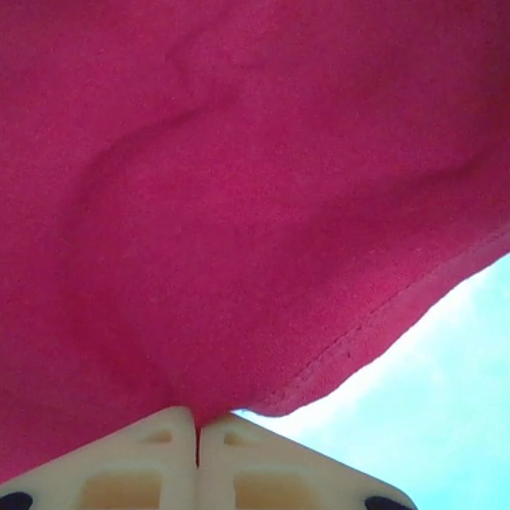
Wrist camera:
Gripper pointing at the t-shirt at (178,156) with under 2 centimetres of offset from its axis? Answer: No
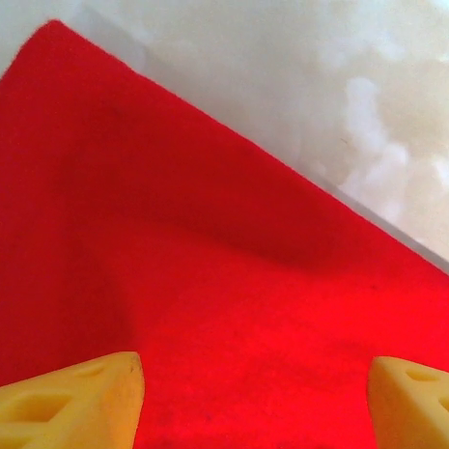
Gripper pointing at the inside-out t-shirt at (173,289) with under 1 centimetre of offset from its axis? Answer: No
